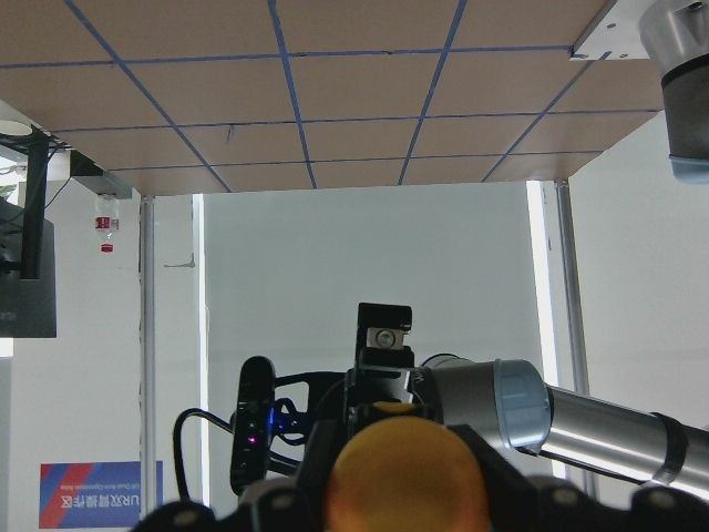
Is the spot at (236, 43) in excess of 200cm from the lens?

no

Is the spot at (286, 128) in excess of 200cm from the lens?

no

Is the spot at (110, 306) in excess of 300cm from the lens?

no

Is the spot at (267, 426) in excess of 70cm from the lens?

no

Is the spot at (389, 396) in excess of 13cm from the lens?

yes

